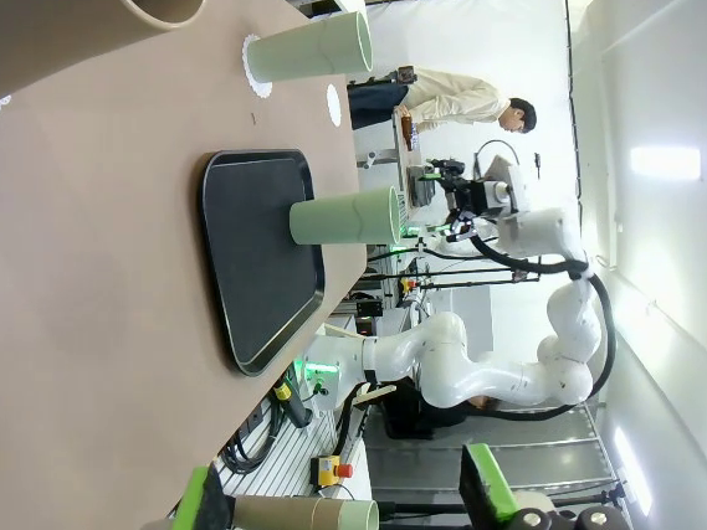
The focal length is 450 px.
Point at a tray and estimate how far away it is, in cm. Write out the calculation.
Location: (259, 255)
Endpoints: (248, 152), (278, 351)
Apparent size = √((278 − 248)² + (351 − 152)²) = 201 px
Actual size ≈ 26.3 cm
Depth = focal length × actual size ÷ apparent size = 450 × 26.3 ÷ 201 = 58.9 cm
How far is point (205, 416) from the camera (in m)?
0.435
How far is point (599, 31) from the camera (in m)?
2.880
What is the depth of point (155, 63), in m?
0.357
